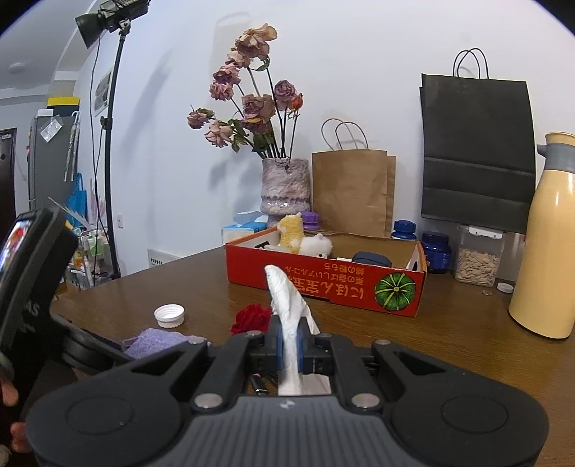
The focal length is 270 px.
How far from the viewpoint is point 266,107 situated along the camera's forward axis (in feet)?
1.743

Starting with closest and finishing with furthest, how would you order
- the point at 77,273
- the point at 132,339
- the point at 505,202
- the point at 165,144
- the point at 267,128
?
1. the point at 132,339
2. the point at 505,202
3. the point at 267,128
4. the point at 165,144
5. the point at 77,273

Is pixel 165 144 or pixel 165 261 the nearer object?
pixel 165 144

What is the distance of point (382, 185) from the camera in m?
0.565

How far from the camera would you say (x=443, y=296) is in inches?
16.27

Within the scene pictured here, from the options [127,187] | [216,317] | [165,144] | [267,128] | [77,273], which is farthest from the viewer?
[77,273]

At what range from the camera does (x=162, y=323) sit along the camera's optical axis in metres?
0.308

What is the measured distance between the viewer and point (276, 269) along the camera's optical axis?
15.9 cm

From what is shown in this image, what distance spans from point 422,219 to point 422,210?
0.125m

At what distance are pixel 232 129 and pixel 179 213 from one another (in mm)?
585

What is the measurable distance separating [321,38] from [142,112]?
3.363 feet

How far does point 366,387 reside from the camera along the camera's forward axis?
2.39 inches

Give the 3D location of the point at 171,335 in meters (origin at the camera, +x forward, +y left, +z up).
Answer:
(0.279, 0.135, -0.088)

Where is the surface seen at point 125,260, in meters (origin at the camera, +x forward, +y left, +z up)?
(1.523, 1.073, -0.006)

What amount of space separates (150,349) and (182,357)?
22.6 centimetres

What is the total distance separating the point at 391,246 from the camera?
0.544 meters

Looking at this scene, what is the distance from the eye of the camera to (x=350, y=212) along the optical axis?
0.606m

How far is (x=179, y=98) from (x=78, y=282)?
1.565m

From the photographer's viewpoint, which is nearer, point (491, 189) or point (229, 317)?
point (229, 317)

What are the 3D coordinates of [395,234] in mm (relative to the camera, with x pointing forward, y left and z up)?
(581, -247, 59)

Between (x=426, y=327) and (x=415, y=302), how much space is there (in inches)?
1.51

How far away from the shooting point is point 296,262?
0.399 metres

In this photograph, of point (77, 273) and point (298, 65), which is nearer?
point (298, 65)
